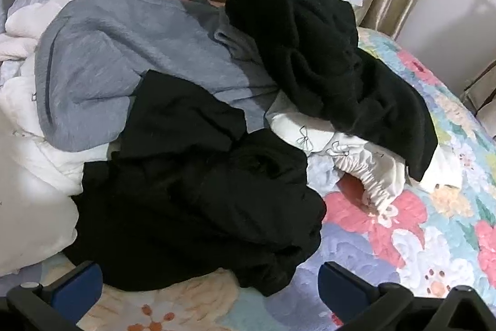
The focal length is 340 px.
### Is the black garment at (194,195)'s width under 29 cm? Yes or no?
yes

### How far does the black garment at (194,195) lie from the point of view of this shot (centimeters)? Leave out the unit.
23.2

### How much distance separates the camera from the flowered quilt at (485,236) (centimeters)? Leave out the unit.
39.5

